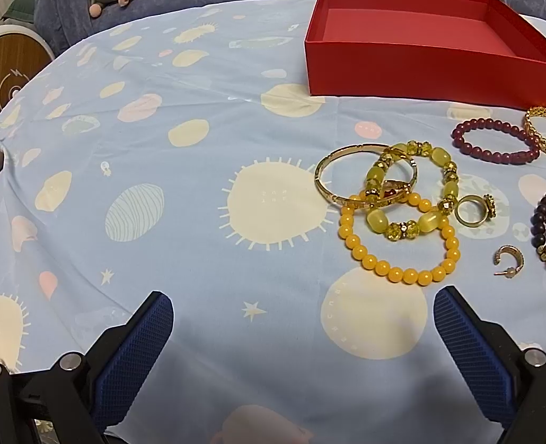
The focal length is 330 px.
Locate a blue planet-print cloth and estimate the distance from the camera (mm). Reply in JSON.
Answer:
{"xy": [141, 149], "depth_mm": 245}

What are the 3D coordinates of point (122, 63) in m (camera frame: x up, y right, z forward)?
(0.209, -0.211, 0.374)

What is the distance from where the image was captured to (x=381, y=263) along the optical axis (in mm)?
153

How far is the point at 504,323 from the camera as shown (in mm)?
123

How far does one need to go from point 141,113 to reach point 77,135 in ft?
0.25

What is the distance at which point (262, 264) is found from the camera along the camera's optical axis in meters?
0.17

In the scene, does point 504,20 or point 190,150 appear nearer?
point 190,150

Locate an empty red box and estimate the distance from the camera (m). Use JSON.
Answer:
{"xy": [433, 75], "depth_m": 0.209}

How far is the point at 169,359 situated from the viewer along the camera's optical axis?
0.471 feet

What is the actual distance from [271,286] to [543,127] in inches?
9.88

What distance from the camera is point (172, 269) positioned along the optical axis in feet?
0.57

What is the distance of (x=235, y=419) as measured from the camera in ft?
0.40

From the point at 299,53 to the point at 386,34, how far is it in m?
0.11

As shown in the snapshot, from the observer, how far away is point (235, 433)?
119 mm

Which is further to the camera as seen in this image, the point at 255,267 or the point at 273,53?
the point at 273,53

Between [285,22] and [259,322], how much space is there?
14.78 inches

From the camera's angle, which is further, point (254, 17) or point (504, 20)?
point (254, 17)

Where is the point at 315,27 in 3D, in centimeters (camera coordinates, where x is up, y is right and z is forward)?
(17.7, 3.6, 25.9)

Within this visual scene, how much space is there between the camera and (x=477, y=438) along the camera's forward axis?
0.10 meters

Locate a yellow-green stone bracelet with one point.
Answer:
(412, 191)

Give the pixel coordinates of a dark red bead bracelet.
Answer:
[495,141]

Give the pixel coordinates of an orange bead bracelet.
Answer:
[398,242]

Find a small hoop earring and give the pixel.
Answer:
(508, 259)
